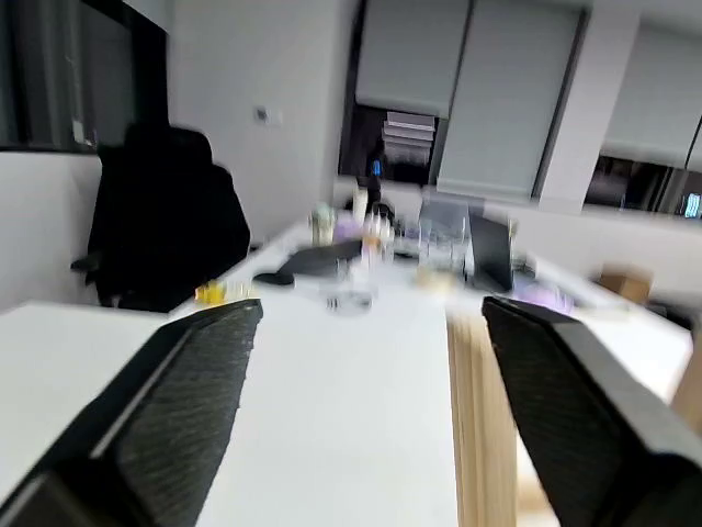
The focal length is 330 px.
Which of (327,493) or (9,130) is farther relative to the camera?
(9,130)

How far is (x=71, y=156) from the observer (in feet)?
4.03

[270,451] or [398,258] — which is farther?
[398,258]

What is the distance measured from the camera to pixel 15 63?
117.0 centimetres

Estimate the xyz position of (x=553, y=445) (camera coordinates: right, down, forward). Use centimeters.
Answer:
(3.6, 3.0, 6.3)

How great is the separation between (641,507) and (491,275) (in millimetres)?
1068

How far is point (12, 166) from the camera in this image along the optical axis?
101.1 cm

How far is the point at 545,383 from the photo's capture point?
6.6 centimetres

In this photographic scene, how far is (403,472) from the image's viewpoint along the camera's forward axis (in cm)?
34.2

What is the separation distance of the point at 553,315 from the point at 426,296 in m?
0.78

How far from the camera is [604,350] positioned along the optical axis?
0.06 metres

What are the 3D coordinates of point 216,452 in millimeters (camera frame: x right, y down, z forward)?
(-32, 37, 74)

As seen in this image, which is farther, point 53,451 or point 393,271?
point 393,271

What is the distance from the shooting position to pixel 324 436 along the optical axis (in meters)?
0.37

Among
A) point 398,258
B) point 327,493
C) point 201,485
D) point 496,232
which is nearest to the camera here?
point 201,485

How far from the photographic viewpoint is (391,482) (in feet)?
1.08

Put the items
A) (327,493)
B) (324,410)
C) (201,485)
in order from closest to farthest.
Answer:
(201,485), (327,493), (324,410)

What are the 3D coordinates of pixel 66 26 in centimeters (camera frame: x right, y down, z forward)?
(-111.2, -96.8, 121.6)

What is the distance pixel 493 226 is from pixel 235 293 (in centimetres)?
73.2

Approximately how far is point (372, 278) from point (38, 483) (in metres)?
0.90

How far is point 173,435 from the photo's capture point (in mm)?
59

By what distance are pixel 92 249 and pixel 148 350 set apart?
1.57m

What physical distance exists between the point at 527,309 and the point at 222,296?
0.61 meters
